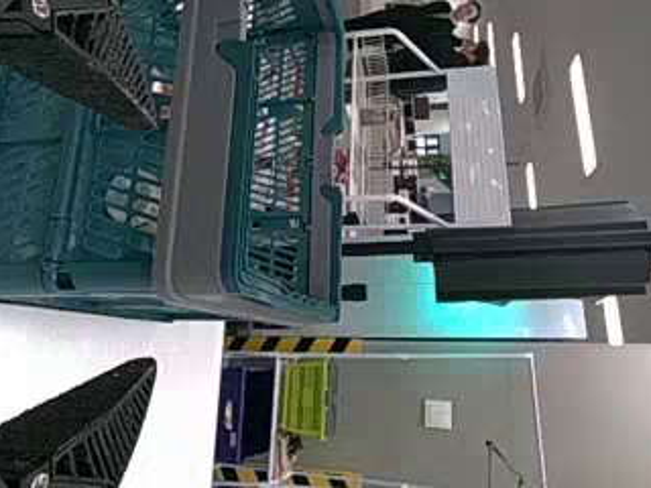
Seen from the camera, which is farther off, the bottle at pixel (x=143, y=200) or pixel (x=472, y=127)? Answer: pixel (x=472, y=127)
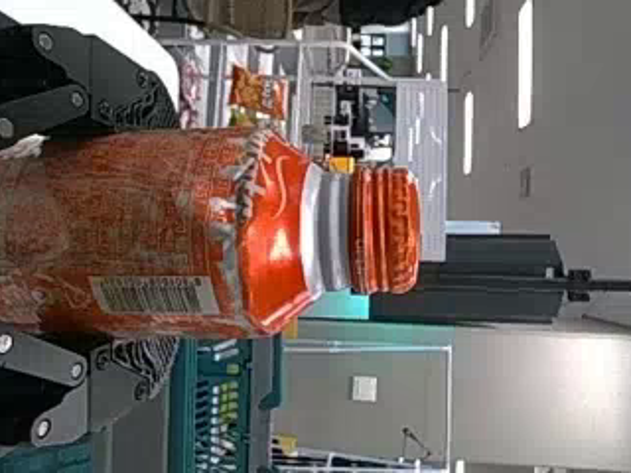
Seen from the camera, which is farther off, pixel (x=490, y=359) or pixel (x=608, y=60)? Answer: pixel (x=608, y=60)
